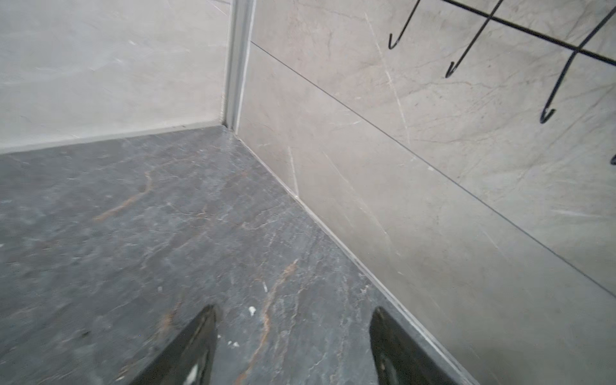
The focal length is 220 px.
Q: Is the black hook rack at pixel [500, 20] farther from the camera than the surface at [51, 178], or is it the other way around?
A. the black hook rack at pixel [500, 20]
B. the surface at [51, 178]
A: B.
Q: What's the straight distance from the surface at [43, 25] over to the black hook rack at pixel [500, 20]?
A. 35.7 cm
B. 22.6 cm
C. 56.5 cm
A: C.
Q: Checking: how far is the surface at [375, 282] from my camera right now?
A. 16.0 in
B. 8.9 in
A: A.
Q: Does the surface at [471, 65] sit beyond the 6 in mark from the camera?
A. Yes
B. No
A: A.
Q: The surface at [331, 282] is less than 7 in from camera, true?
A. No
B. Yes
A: A.
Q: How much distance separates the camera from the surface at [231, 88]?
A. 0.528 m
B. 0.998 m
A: A.
